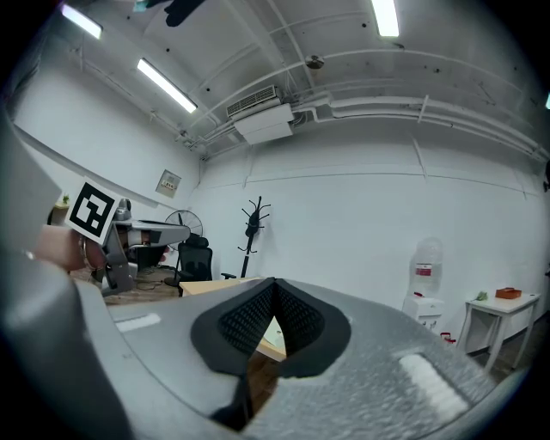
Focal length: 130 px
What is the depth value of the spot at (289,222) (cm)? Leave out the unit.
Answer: 156.8
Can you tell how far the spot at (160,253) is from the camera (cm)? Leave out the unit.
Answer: 17.4
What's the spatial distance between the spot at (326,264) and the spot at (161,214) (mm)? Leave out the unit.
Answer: 3284
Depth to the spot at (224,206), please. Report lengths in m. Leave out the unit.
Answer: 2.213
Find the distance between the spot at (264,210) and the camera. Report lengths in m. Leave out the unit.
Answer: 1.790
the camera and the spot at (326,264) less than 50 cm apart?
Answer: No.
